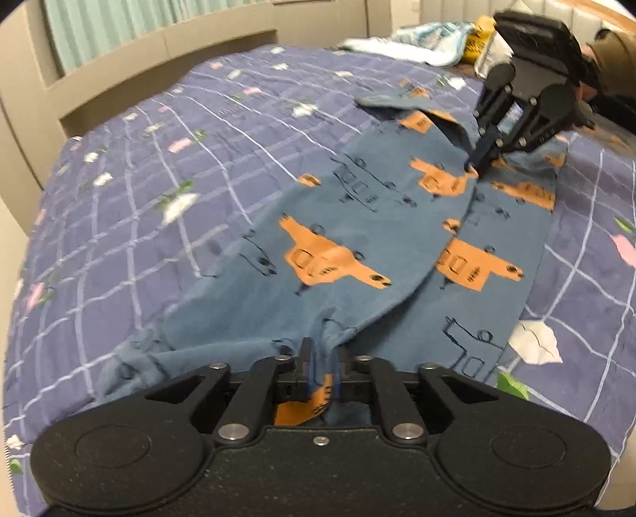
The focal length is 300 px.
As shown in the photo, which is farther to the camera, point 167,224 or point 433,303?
point 167,224

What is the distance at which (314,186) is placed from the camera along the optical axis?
0.260m

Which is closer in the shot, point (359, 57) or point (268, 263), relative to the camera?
point (268, 263)

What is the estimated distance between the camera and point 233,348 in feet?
0.538

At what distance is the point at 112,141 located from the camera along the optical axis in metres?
0.589

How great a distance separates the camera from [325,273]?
0.217m

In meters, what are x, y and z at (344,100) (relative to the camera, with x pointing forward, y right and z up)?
(0.462, 0.042, 0.308)

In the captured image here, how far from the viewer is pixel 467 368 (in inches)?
6.31

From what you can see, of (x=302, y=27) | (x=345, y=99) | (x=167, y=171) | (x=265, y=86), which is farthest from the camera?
(x=302, y=27)

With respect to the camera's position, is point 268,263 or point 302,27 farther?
point 302,27

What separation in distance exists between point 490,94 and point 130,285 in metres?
0.431

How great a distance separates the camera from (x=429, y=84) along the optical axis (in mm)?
517

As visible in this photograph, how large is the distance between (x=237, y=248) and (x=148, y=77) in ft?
5.866

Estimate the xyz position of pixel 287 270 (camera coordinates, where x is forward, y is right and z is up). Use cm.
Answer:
(21.5, -2.5, 0.3)

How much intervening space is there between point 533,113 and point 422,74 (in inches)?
17.85

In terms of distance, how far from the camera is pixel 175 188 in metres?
0.346

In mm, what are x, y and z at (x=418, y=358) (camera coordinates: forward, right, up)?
(170, 59, -52)

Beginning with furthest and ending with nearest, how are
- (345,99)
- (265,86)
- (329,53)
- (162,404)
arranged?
(329,53), (265,86), (345,99), (162,404)

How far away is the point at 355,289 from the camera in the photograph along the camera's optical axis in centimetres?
20.7

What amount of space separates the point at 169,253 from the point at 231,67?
0.923m

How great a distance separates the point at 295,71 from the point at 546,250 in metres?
0.742

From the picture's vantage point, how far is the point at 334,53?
2.480ft

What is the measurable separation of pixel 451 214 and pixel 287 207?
5.90 inches
